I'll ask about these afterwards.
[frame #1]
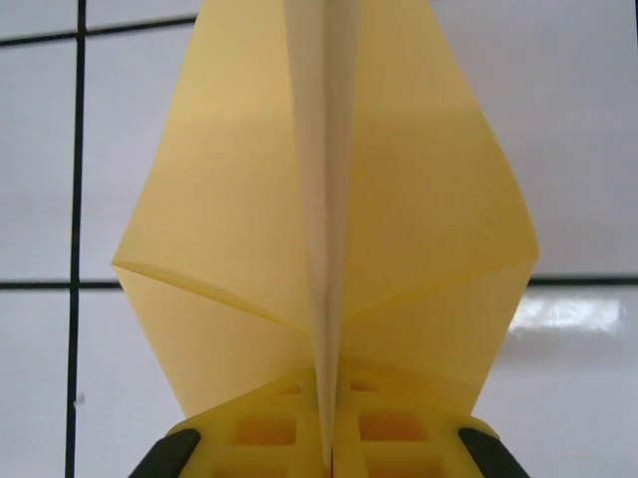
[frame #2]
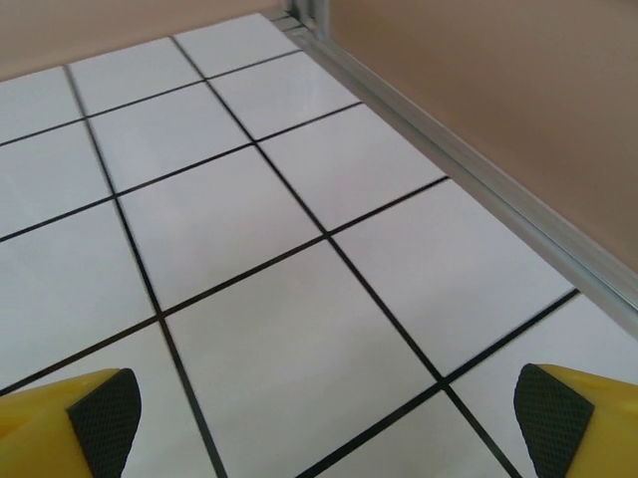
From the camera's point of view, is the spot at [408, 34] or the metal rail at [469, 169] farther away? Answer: the spot at [408, 34]
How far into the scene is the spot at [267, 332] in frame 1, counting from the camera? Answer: approximately 110 millimetres
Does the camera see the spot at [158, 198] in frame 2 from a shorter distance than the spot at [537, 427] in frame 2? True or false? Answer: false
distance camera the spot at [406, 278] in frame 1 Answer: approximately 113 millimetres
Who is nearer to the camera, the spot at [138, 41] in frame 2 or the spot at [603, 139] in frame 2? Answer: the spot at [603, 139] in frame 2
